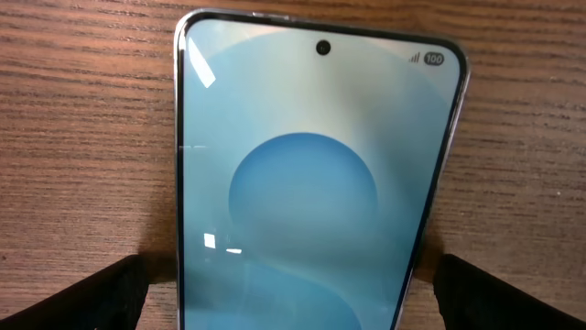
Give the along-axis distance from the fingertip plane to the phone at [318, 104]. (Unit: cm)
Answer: ~1.0 cm.
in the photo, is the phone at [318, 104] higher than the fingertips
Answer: Yes.
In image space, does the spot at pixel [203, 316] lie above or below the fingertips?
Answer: Below.
